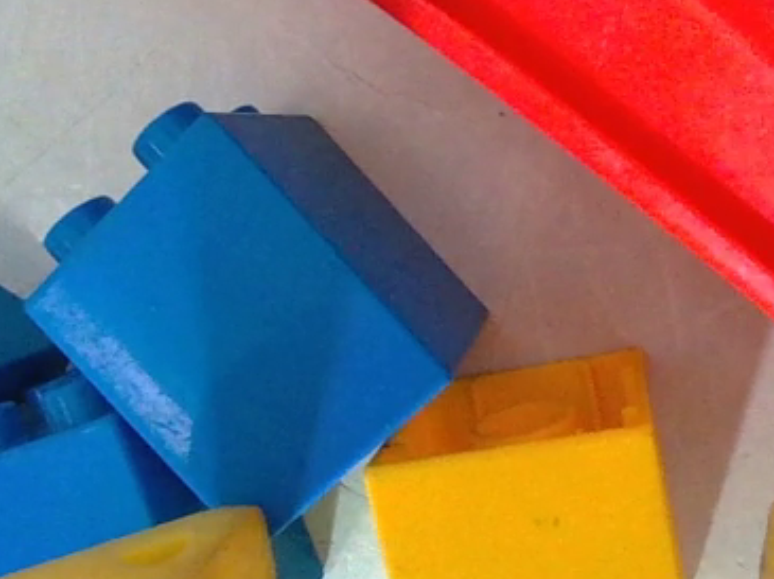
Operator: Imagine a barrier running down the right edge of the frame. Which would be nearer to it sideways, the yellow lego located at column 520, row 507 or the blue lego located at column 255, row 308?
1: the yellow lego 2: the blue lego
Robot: 1
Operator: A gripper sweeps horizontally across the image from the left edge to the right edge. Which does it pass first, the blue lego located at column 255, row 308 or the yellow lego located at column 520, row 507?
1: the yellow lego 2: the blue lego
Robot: 2
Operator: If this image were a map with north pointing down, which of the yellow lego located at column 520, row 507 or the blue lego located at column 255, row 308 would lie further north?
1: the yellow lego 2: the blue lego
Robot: 1
